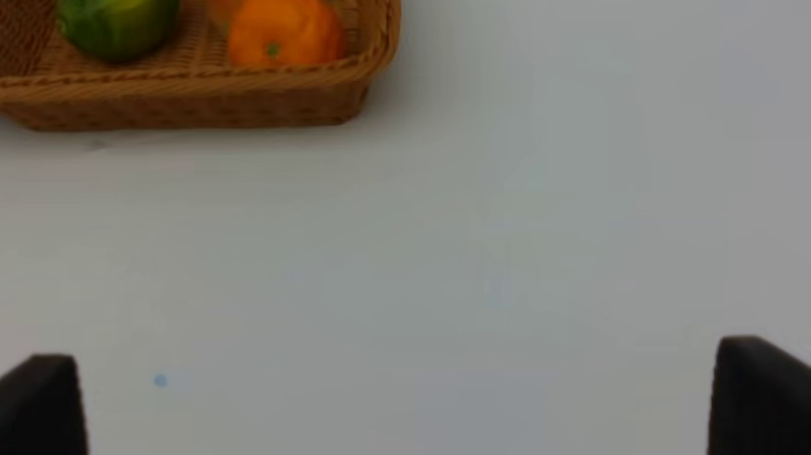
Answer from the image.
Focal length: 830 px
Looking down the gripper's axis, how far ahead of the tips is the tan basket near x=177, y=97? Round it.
16 inches

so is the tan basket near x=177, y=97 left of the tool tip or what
yes

